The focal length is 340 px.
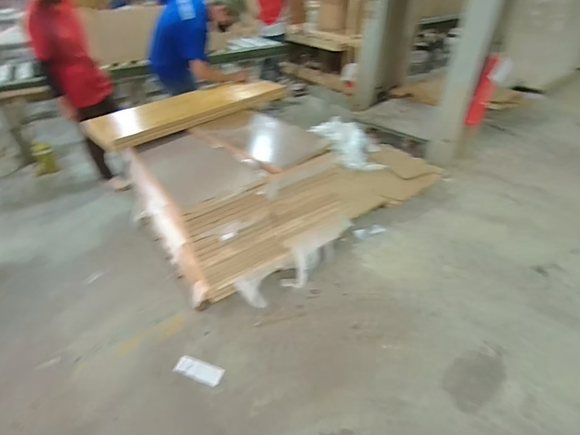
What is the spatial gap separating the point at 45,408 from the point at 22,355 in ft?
0.942

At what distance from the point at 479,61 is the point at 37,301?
2.946 m

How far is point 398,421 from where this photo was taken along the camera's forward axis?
1310 millimetres

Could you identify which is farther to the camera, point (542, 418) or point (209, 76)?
point (209, 76)

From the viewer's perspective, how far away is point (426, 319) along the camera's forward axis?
1612mm

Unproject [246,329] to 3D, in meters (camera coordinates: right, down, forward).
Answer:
(-0.214, 0.546, 1.647)

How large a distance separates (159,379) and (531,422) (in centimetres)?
143.9

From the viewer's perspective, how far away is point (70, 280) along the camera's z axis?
68.78 inches

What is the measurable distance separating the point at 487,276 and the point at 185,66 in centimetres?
225.7

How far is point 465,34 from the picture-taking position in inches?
87.92

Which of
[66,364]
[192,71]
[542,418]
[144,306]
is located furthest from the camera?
[192,71]

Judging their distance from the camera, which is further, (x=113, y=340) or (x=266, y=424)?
(x=113, y=340)

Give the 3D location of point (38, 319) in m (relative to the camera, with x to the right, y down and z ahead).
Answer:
(-1.210, 0.491, 1.582)

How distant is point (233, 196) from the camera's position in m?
1.425

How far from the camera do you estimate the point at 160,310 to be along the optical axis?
1.668 meters

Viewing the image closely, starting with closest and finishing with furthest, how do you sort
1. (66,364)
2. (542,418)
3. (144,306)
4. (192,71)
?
(542,418), (66,364), (144,306), (192,71)

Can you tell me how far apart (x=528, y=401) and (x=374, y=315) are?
2.129 feet

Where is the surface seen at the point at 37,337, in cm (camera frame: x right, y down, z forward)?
(-117.0, 55.4, 152.6)

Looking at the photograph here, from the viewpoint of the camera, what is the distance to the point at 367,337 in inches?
62.98

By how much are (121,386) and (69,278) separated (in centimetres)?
69.3

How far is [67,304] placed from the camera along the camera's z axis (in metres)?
1.664

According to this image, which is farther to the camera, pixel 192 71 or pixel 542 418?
pixel 192 71

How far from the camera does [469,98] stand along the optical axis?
243.4cm
